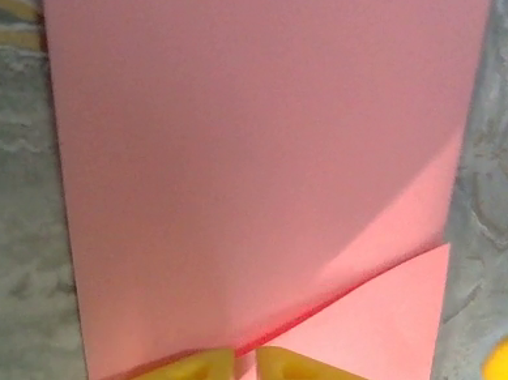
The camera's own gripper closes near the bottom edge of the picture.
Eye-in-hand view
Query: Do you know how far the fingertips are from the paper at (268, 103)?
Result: about 49 mm
